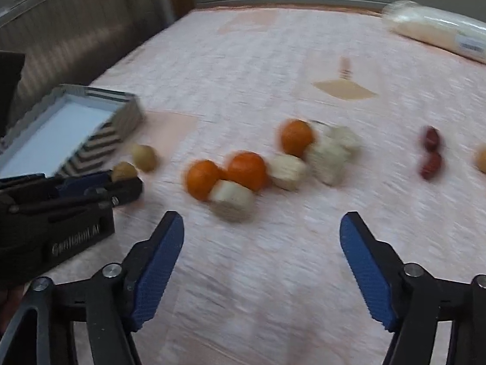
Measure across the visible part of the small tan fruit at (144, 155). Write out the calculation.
Actual size ~ 2.6 cm
Endpoints: (141, 144), (149, 172)
Apparent size = sqrt((149 - 141)**2 + (172 - 144)**2) = 29 px
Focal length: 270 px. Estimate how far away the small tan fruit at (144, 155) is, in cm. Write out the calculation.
Depth = focal length * actual size / apparent size = 270 * 2.6 / 29 = 24.2 cm
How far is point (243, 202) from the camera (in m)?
0.18
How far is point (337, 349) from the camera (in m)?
0.12
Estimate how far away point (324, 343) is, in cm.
11.9
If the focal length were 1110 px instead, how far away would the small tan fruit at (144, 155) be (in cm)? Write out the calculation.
Depth = focal length * actual size / apparent size = 1110 * 2.6 / 29 = 99.5 cm
